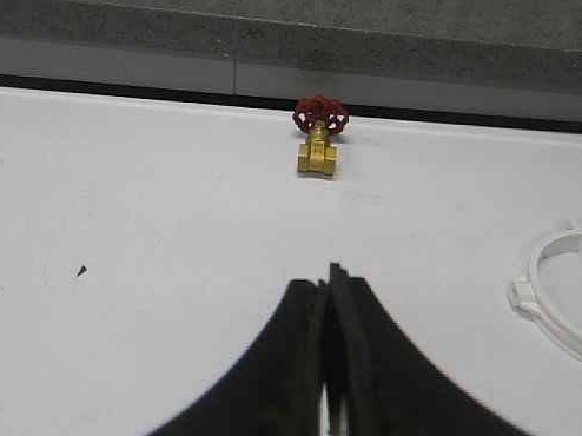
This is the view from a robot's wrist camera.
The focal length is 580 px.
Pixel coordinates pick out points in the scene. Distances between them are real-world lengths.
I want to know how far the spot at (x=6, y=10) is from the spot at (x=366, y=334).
554 millimeters

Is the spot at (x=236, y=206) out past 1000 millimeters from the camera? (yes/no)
no

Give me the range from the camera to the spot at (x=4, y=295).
404 millimeters

